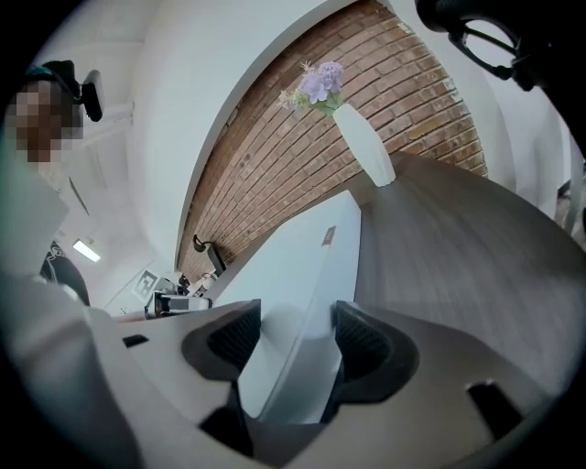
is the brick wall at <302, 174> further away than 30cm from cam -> yes
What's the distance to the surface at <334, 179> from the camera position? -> approx. 63.8cm
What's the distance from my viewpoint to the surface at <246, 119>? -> approx. 60.4cm
